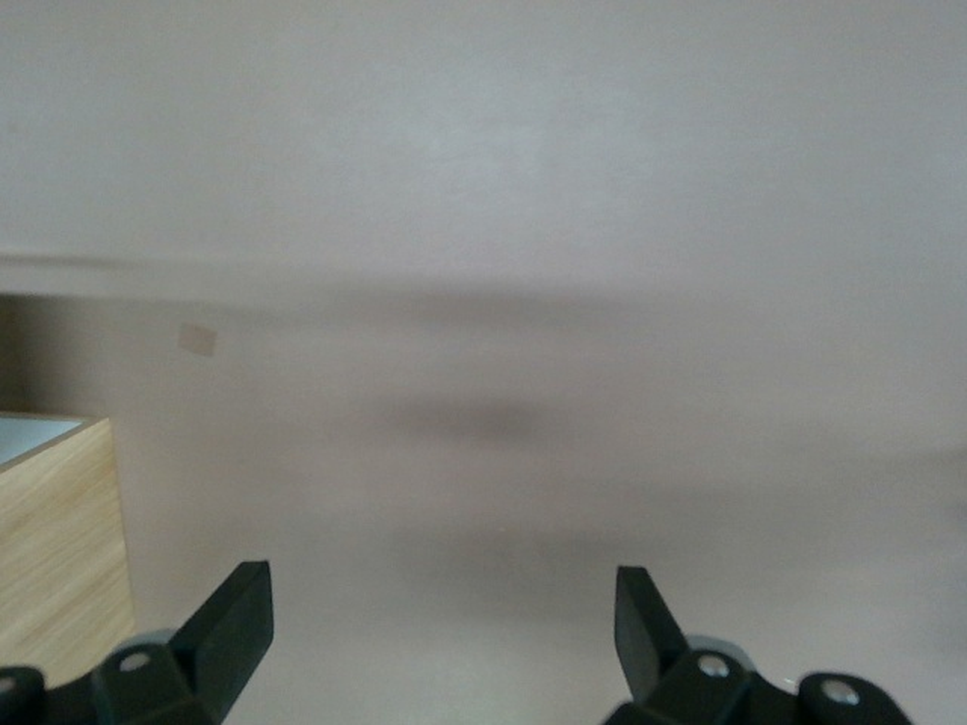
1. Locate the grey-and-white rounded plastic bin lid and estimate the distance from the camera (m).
No grey-and-white rounded plastic bin lid visible.
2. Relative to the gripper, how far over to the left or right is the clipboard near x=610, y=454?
Not found.
3. What's the distance between the gripper's fingertips and the box?
0.417 meters.
